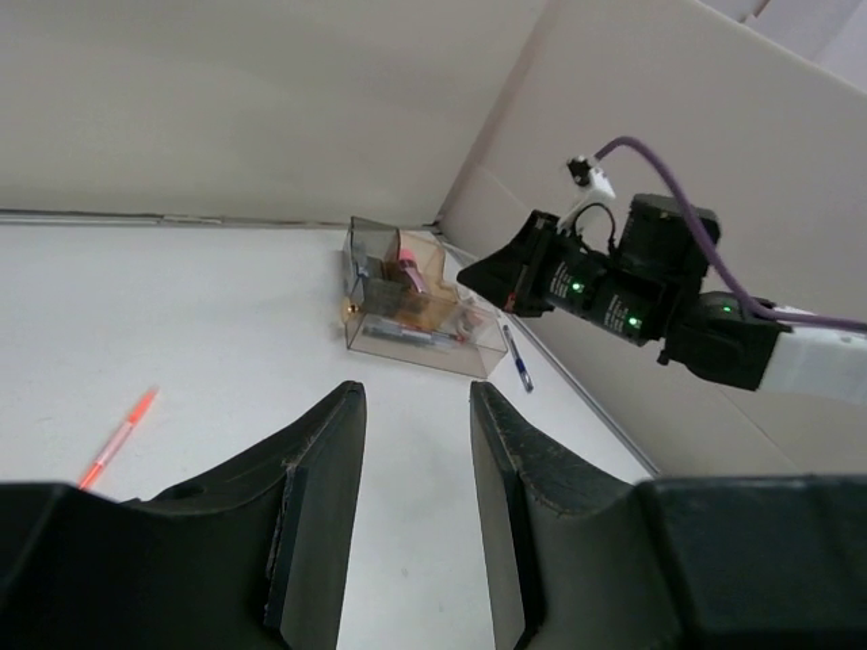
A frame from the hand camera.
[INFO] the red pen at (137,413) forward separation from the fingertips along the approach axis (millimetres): 171
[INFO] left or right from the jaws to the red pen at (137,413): left
